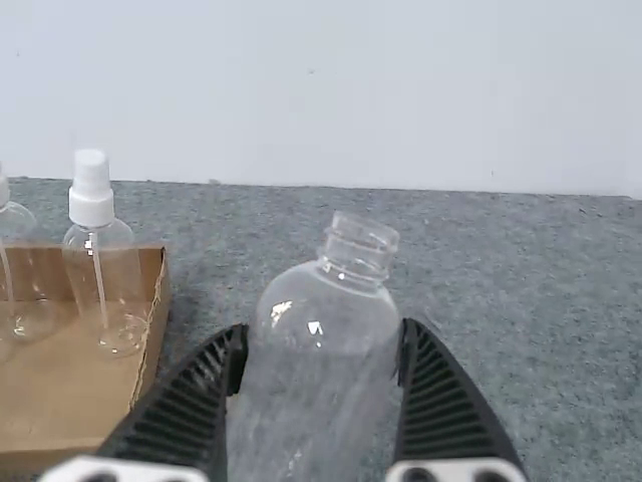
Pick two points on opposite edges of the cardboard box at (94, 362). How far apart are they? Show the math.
True size ≈ 10.5 cm
Edges: (6, 362), (156, 363)
Apparent size = sqrt((156 - 6)^2 + (363 - 362)^2) = 150 px
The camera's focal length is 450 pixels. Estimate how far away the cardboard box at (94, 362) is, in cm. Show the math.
Depth = focal length * true size / apparent size = 450 * 10.5 / 150 = 31.5 cm
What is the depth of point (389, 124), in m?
0.497
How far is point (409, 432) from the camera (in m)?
0.090
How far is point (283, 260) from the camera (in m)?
0.422
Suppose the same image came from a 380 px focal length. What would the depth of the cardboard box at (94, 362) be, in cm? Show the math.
Depth = focal length * true size / apparent size = 380 * 10.5 / 150 = 26.6 cm
